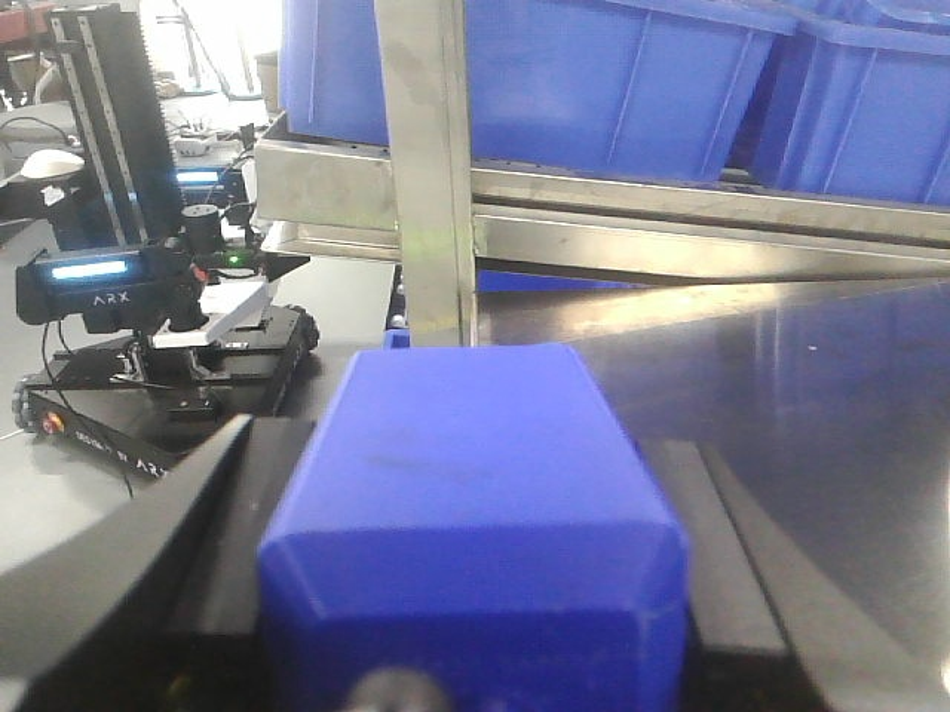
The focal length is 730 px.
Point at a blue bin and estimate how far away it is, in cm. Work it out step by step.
Location: (472, 533)
Opposite edges: (267, 528), (682, 528)
Span in pixels = 682 − 267 = 415 px
Actual span ≈ 4.1 cm
Depth = focal length × actual span / span in pixels = 730 × 4.1 / 415 = 7.2 cm
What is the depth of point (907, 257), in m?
0.654
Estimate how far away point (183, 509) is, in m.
0.086
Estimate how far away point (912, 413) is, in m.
0.481
